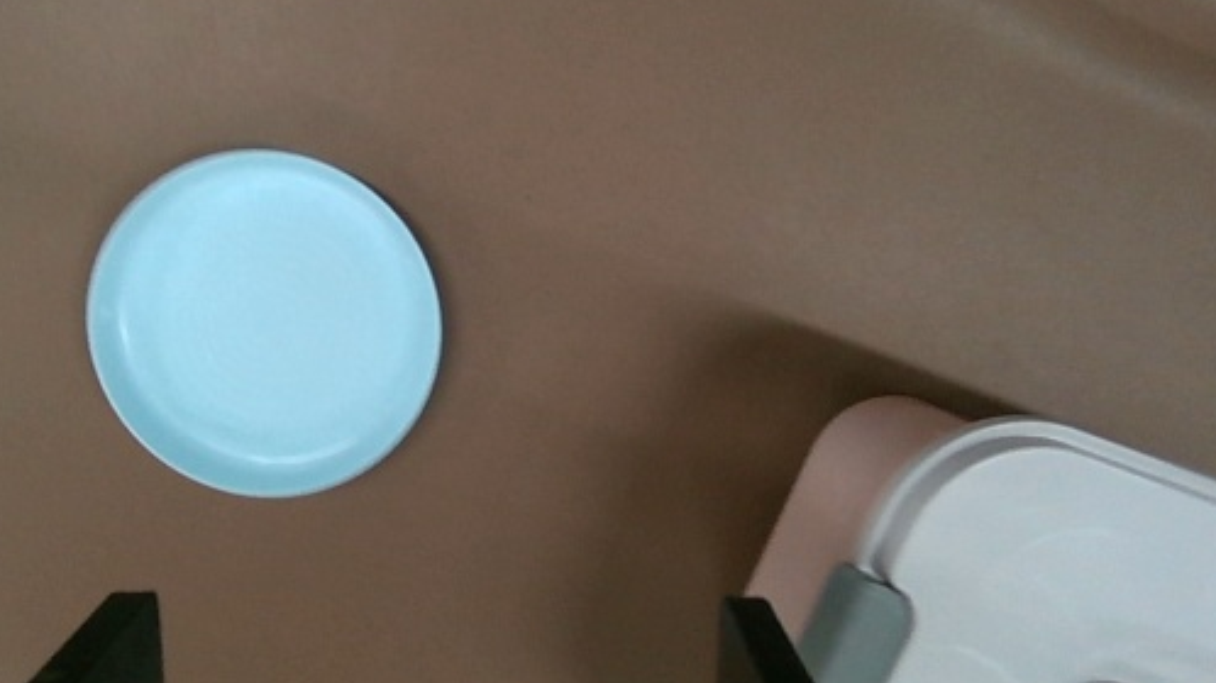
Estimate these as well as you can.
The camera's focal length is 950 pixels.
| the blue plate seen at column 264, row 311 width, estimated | 18.7 cm |
